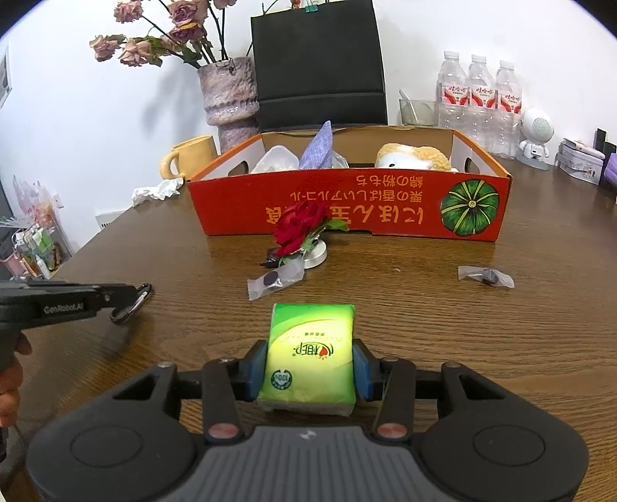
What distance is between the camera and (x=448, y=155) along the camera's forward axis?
1.292 ft

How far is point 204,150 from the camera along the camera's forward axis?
0.523m

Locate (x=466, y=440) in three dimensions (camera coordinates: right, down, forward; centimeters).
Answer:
(3.4, 3.5, 4.8)

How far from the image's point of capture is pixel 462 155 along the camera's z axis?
0.341 m

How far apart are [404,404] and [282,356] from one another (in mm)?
76

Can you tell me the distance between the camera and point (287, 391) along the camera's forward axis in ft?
0.398

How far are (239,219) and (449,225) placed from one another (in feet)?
0.704

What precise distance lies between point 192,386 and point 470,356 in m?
0.159

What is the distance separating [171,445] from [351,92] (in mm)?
562

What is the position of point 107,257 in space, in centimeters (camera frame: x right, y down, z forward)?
(-28.8, -3.0, 33.7)

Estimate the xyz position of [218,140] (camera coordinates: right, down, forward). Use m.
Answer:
(-0.247, -0.377, 0.691)

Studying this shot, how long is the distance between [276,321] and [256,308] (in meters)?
0.074

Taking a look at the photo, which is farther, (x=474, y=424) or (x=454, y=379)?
(x=454, y=379)

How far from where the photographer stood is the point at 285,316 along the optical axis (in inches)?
5.94

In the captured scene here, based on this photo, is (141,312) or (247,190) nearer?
(141,312)

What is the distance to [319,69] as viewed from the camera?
0.435 meters

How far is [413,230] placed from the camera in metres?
0.261

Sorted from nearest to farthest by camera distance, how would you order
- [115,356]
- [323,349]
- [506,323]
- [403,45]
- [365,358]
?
[365,358]
[323,349]
[506,323]
[115,356]
[403,45]

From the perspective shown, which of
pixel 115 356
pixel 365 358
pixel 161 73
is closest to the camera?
pixel 365 358

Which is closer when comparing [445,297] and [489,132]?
[445,297]

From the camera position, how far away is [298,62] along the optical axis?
1.428 ft

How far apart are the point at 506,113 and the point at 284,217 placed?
0.548 m

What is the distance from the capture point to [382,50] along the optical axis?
456 mm
